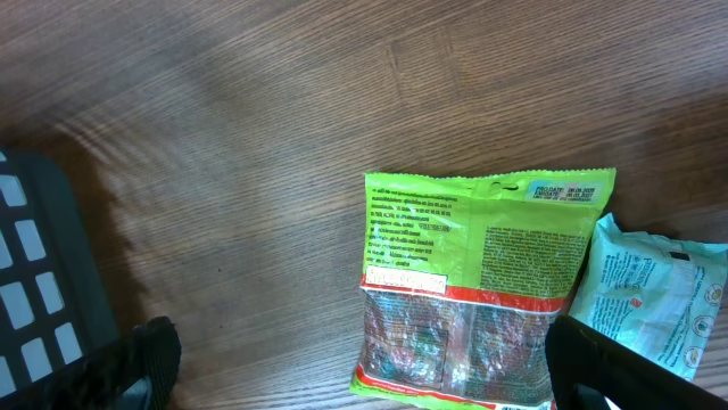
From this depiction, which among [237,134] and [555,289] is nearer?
[555,289]

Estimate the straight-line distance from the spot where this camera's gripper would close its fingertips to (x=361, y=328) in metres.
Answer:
0.181

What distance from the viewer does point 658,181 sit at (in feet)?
0.750

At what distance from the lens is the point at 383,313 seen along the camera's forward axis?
236 mm

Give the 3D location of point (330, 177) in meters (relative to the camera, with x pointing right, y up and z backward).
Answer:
(-0.024, 0.020, -0.257)

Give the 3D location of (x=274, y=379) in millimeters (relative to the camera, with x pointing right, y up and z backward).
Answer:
(-70, -133, -283)

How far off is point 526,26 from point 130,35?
0.896ft

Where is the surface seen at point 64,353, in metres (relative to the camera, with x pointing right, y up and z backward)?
(-0.198, -0.097, -0.240)

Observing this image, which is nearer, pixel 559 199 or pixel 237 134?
pixel 559 199

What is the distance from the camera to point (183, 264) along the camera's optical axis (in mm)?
281

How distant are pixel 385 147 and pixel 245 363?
196 mm

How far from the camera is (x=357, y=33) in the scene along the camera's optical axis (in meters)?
0.243

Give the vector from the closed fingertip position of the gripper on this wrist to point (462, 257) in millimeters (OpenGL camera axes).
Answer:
(59, 3, -127)

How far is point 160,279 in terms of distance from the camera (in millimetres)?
286

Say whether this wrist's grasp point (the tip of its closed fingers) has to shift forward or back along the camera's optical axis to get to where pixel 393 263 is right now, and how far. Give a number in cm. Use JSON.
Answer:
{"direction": "forward", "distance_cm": 13.5}

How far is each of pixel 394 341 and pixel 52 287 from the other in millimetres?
230

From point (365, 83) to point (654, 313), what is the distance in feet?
0.725

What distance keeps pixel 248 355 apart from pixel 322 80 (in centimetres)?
21.2

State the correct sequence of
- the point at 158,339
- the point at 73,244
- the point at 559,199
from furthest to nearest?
the point at 73,244 > the point at 559,199 > the point at 158,339

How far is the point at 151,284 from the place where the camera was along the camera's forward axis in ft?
0.942

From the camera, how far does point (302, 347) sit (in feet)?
0.905

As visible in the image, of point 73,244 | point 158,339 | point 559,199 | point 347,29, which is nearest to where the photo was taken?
point 158,339

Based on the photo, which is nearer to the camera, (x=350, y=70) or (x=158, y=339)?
(x=158, y=339)

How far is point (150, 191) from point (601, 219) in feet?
1.005

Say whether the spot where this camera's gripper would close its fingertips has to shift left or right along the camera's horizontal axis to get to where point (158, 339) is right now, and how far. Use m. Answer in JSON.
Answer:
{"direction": "left", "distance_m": 0.048}

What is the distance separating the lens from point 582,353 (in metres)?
0.079

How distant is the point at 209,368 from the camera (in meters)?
0.289
